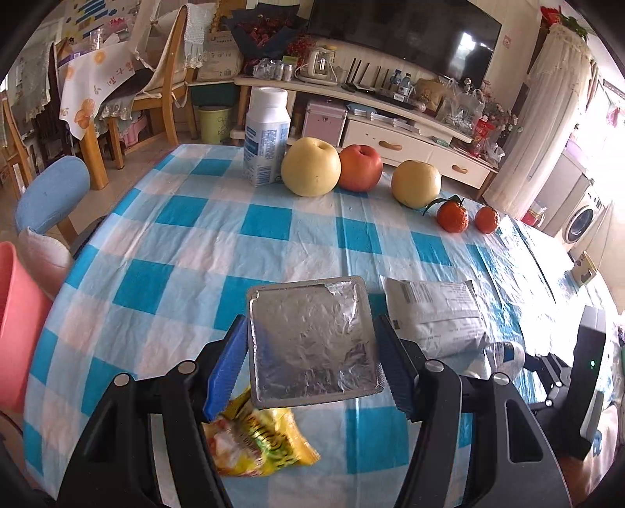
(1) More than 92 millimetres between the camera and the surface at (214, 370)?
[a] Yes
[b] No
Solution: [b]
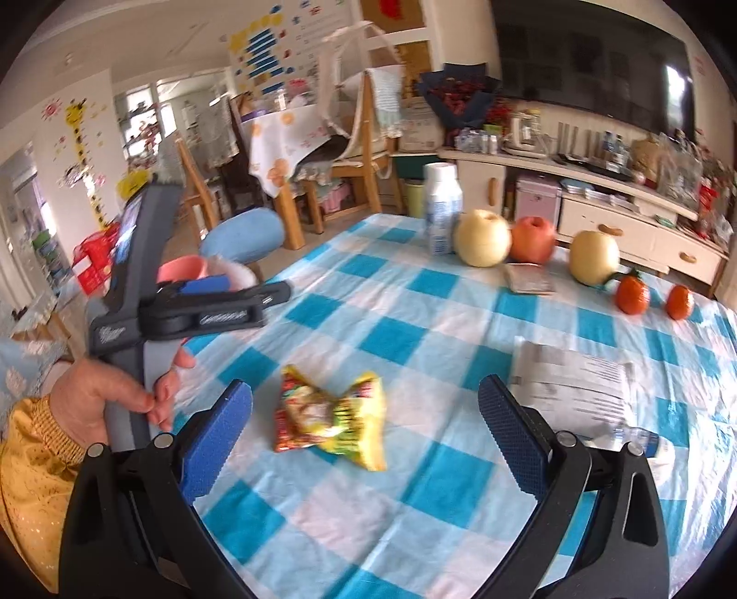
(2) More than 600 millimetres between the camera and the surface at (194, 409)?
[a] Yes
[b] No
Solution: [b]
